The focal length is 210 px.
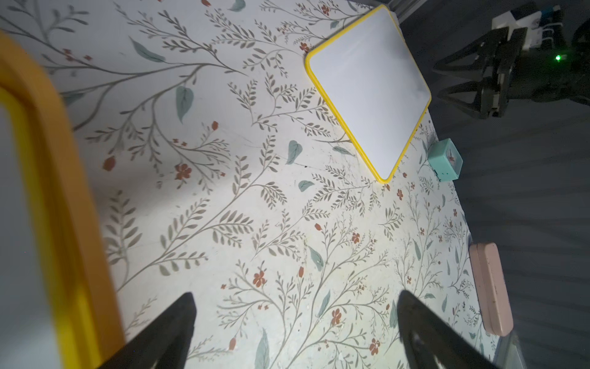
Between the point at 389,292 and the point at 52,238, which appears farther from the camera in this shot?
the point at 389,292

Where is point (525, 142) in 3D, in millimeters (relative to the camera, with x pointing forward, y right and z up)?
(393, 440, 75)

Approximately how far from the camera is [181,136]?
0.178 metres

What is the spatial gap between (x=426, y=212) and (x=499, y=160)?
0.213 metres

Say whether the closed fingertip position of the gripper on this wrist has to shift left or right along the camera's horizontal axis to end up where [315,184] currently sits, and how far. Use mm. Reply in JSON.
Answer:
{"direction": "right", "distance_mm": 25}

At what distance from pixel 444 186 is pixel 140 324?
0.522 metres

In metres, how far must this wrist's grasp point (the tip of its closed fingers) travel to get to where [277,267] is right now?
0.116

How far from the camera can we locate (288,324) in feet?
0.664

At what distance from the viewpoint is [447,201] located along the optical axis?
43.0cm

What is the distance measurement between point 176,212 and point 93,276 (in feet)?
0.273

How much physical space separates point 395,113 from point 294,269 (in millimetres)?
313

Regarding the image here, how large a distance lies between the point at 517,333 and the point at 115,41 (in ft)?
2.877

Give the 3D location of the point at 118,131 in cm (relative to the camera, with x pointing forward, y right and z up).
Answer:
(15.5, -13.3, 3.7)

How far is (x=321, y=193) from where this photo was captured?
9.94 inches

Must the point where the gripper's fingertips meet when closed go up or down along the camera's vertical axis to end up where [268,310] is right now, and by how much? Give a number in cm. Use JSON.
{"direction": "down", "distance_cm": 6.0}

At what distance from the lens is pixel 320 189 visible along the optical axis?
0.827 feet

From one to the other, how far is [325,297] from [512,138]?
47.4 centimetres

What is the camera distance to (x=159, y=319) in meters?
0.076

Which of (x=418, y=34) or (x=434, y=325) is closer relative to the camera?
(x=434, y=325)

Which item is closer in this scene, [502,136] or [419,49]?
[502,136]

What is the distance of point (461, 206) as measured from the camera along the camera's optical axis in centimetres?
50.5

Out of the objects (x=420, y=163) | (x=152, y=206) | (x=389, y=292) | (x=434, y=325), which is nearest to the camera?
(x=434, y=325)

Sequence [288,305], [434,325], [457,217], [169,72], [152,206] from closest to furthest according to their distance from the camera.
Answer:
[434,325], [152,206], [169,72], [288,305], [457,217]

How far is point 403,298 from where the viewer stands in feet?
0.296

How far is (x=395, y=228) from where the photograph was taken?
321 millimetres

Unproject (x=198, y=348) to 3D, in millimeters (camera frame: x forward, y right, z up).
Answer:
(160, -75, -119)

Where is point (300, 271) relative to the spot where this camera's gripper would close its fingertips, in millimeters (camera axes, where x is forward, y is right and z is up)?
(124, 6, -36)
